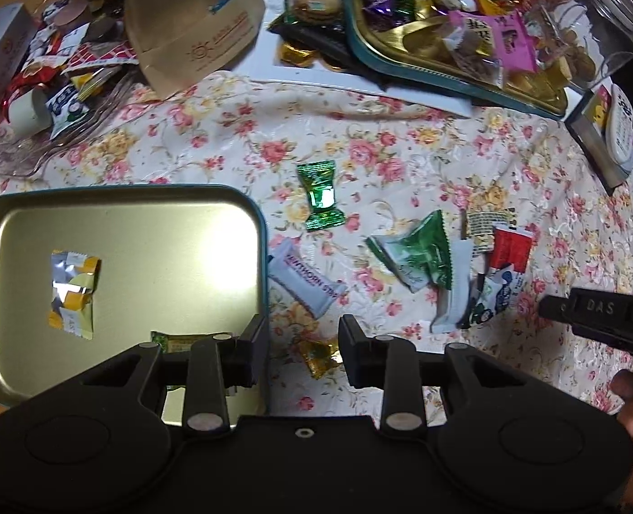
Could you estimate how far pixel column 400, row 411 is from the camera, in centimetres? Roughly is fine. 7
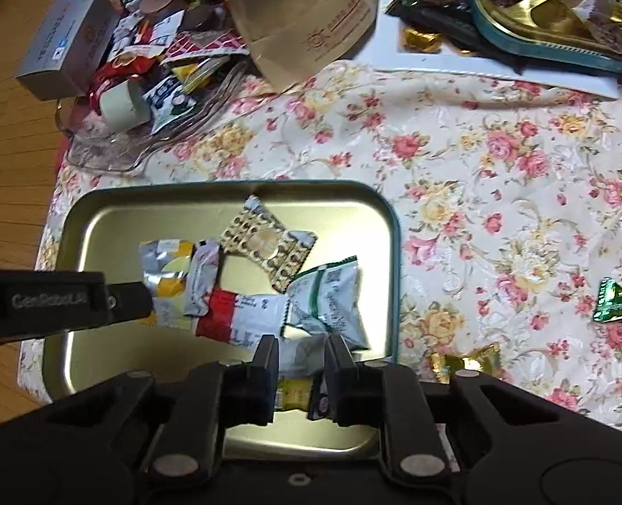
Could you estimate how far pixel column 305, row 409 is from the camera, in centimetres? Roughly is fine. 29
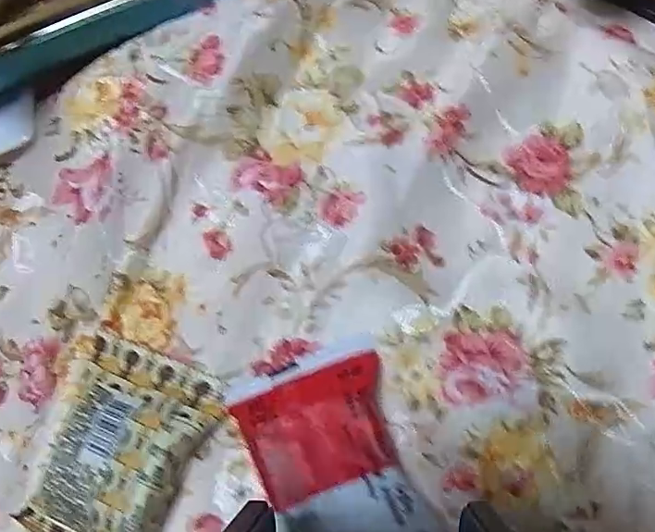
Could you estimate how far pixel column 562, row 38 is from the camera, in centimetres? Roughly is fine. 24
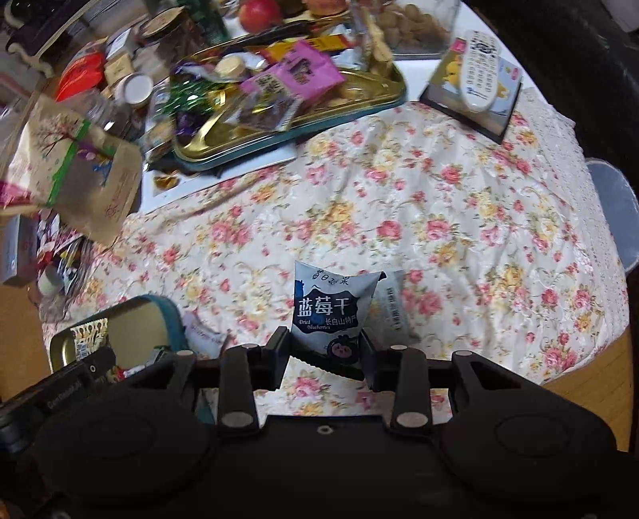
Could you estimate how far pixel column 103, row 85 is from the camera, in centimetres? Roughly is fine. 38
